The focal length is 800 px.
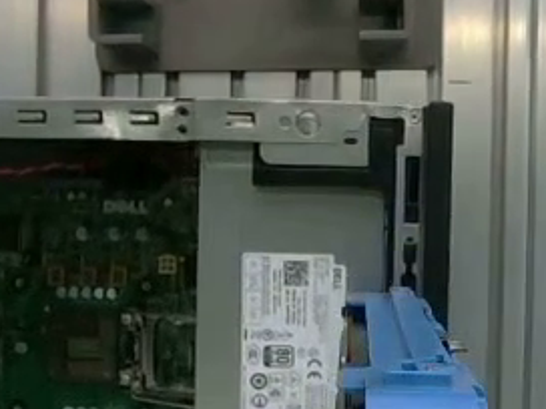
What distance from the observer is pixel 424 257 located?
0.308 meters

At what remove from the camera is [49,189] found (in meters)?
0.484

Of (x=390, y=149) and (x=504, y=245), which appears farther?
(x=504, y=245)

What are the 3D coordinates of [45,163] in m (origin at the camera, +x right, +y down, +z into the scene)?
(-0.092, -0.017, 0.333)

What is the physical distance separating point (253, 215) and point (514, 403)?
0.794ft

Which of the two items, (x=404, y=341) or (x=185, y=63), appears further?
(x=185, y=63)

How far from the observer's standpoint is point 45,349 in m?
0.484

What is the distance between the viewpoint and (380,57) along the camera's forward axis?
474mm

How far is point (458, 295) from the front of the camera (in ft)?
1.567

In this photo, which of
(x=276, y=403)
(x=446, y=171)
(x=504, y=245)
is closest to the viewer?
(x=446, y=171)

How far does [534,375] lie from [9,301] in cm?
31.8

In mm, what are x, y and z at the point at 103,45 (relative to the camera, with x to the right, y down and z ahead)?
(-94, -90, 458)

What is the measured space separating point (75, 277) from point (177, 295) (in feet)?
0.203

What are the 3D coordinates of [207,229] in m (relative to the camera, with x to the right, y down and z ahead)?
(-0.026, 0.010, 0.331)

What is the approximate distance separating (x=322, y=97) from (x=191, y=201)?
0.329 feet

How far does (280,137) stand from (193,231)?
172mm

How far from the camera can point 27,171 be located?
13.12 inches

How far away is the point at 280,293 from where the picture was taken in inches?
12.89

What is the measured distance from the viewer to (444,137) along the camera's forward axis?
30.6cm

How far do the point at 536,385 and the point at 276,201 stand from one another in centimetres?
24.2

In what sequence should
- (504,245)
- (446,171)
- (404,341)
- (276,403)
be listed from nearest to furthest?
(404,341)
(446,171)
(276,403)
(504,245)

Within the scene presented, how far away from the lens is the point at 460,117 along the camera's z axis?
47.4 cm

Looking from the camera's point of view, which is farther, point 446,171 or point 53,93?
point 53,93
